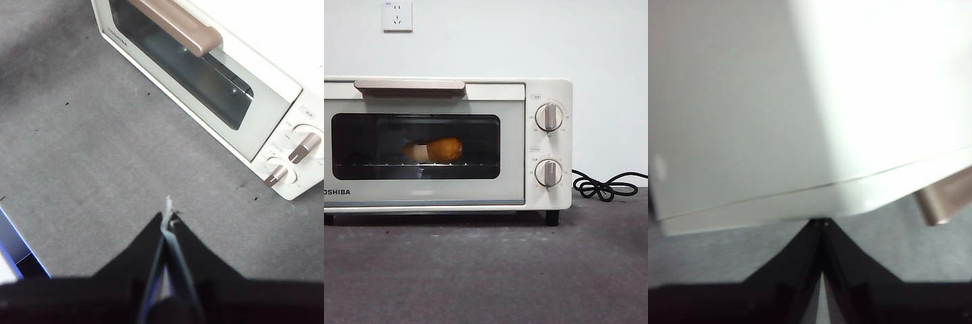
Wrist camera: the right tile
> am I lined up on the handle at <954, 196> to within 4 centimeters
no
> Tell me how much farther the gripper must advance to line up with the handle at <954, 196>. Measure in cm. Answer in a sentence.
Moving straight along its axis, the tool tip reaches the level of the handle at <954, 196> after 7.5 centimeters.
